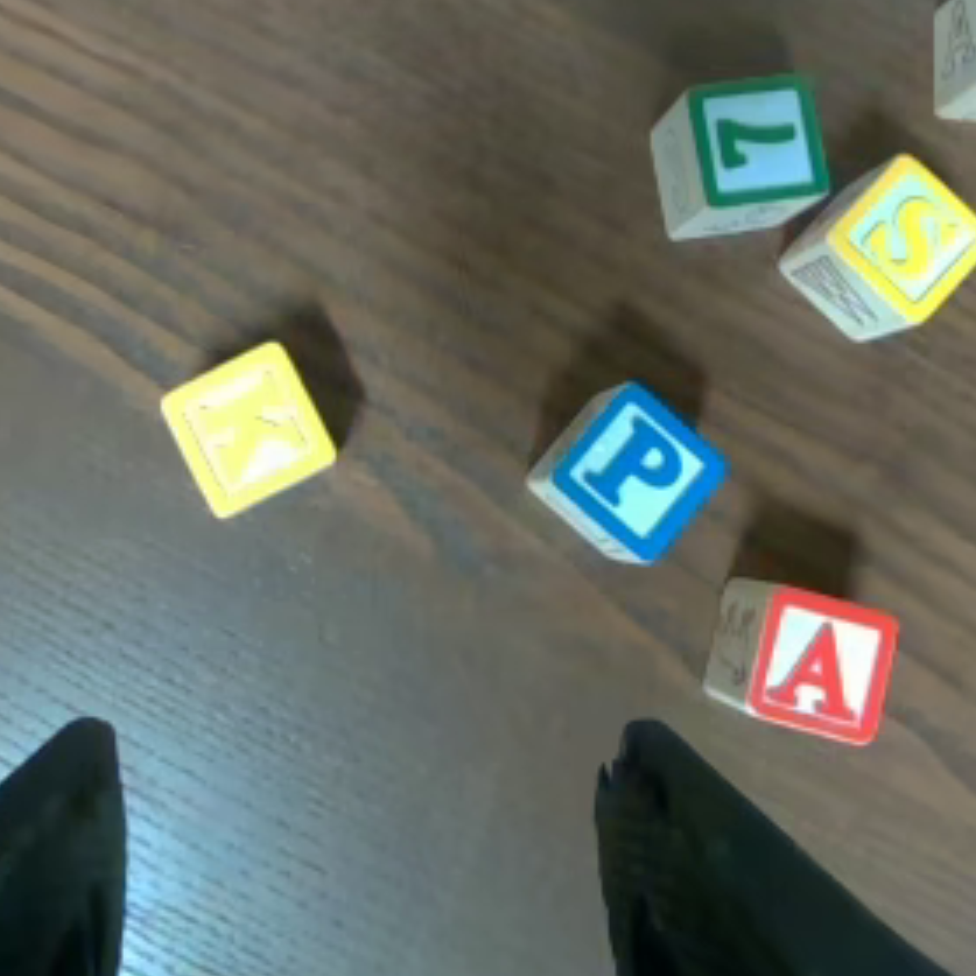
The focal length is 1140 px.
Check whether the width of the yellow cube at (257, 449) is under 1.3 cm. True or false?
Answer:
False.
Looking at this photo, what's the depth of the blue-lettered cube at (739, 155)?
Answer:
I'd say 26.1 cm.
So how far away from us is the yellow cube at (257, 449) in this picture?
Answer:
I'd estimate 25.0 cm.
